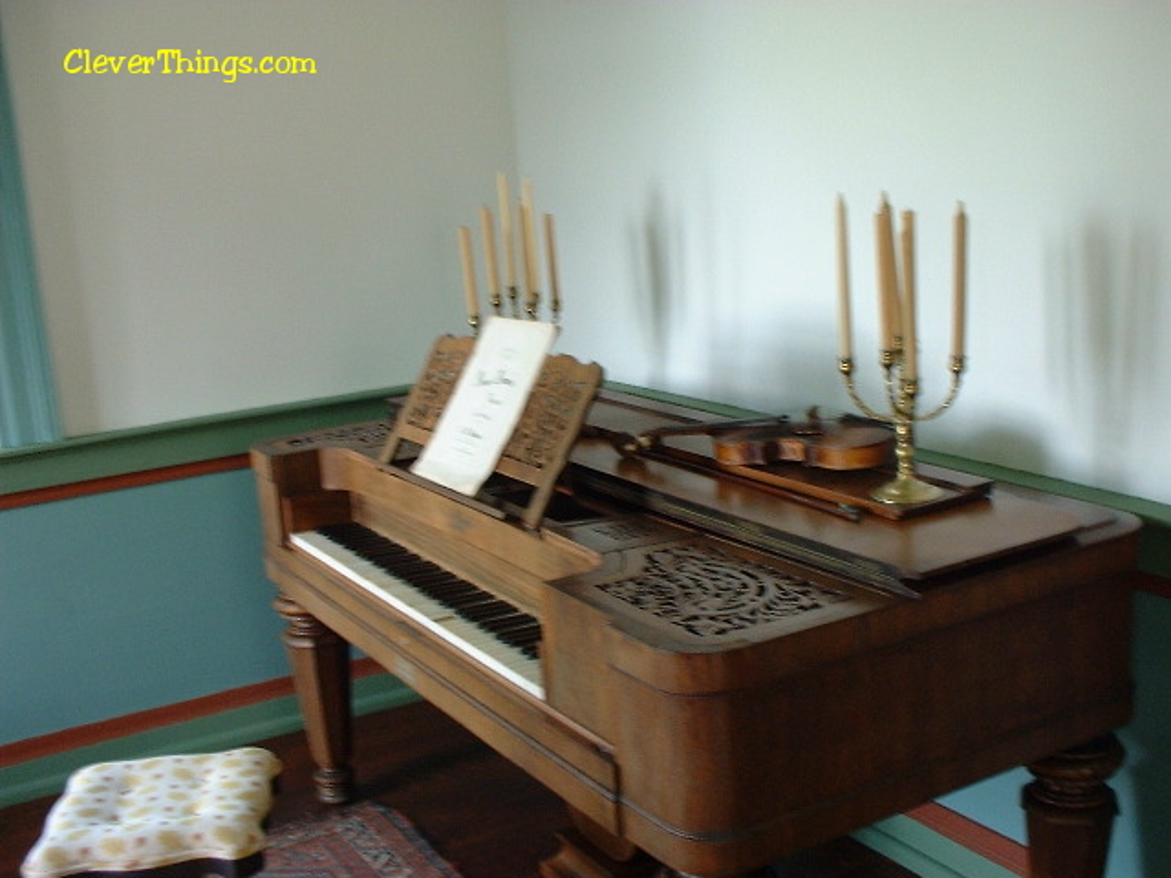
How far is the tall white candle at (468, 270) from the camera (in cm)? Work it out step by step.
Edges: (463, 226), (474, 325)
Physical span ≈ 21.4 cm
Span in pixels = √((474 - 463)² + (325 - 226)²) = 100 px
Focal length ≈ 1290 px
Distance = focal length · physical span / span in pixels = 1290 · 21.4 / 100 = 276.1 cm
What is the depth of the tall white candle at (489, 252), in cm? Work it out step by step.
Edges: (485, 206), (496, 311)
Physical span ≈ 22.6 cm
Span in pixels = √((496 - 485)² + (311 - 206)²) = 106 px
Distance = focal length · physical span / span in pixels = 1290 · 22.6 / 106 = 275.0 cm
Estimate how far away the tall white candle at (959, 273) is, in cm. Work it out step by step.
Edges: (960, 203), (958, 361)
Physical span ≈ 21.3 cm
Span in pixels = √((960 - 958)² + (361 - 203)²) = 158 px
Distance = focal length · physical span / span in pixels = 1290 · 21.3 / 158 = 173.9 cm
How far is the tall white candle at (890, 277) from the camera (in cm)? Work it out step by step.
Edges: (884, 193), (892, 362)
Physical span ≈ 22.5 cm
Span in pixels = √((892 - 884)² + (362 - 193)²) = 169 px
Distance = focal length · physical span / span in pixels = 1290 · 22.5 / 169 = 171.7 cm
